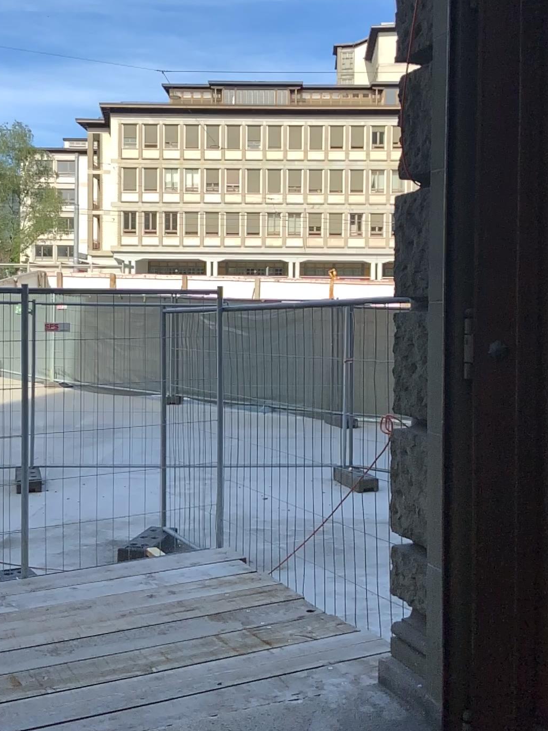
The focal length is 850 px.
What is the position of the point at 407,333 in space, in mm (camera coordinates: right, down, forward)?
(561, -132, 3579)

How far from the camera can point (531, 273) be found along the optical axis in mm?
2630

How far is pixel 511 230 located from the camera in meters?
2.65

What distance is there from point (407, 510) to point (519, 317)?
121 centimetres

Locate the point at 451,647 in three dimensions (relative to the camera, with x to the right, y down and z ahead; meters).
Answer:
(0.60, 0.95, 2.95)

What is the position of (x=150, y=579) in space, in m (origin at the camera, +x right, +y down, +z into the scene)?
(-0.72, 1.25, 5.10)

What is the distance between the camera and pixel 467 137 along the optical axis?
107 inches

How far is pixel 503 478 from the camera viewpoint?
8.92 ft

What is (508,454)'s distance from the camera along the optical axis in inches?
107

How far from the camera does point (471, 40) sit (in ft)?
8.79

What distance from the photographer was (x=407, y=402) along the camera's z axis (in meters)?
3.57

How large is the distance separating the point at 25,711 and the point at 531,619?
2.05 meters

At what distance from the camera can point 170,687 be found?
3.73 meters

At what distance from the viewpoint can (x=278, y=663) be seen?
3982 millimetres
